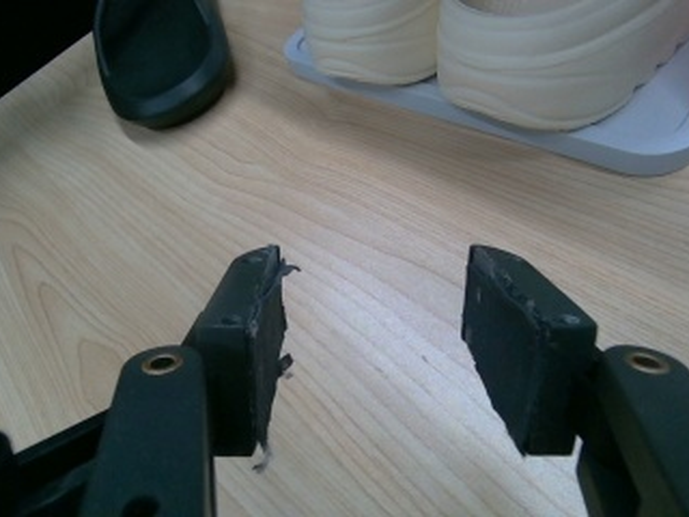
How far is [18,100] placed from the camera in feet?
1.336

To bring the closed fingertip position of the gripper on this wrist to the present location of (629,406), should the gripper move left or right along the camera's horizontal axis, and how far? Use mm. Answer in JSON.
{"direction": "right", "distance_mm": 30}

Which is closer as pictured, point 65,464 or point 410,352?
point 65,464

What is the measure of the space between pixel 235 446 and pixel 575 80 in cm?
17.8

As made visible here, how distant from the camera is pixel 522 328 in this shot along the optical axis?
0.262ft

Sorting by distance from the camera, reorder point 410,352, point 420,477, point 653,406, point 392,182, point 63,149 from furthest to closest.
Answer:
point 63,149 → point 392,182 → point 410,352 → point 420,477 → point 653,406

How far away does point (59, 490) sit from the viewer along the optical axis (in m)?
0.060

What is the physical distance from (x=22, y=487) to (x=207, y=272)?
0.570ft

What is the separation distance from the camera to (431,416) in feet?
0.535

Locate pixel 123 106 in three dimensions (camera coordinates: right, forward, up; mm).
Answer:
(-147, 307, 101)

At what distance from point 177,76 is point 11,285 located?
164mm

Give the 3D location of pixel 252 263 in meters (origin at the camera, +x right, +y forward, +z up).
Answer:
(-0.019, 0.097, -0.001)

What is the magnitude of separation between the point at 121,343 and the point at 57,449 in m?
0.170

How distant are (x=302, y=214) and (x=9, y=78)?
42.0cm

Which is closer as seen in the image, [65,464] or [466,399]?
[65,464]

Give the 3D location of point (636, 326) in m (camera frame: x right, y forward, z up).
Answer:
(0.100, 0.161, -0.023)

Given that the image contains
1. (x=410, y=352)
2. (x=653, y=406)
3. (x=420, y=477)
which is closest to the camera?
(x=653, y=406)

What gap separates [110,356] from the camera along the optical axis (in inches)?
8.52

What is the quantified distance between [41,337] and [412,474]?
198 millimetres

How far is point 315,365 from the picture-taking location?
0.610ft

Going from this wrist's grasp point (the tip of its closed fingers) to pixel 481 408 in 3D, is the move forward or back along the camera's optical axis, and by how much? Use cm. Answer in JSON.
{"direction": "forward", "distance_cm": 4.8}

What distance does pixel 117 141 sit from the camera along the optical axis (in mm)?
323

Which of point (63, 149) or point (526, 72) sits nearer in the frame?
point (526, 72)

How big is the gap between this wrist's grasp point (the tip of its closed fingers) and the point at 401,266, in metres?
0.091

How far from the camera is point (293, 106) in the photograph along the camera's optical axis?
287 millimetres

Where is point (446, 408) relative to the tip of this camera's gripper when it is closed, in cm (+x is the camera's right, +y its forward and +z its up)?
(2.9, 5.1, -4.4)

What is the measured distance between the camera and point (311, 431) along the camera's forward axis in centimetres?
17.2
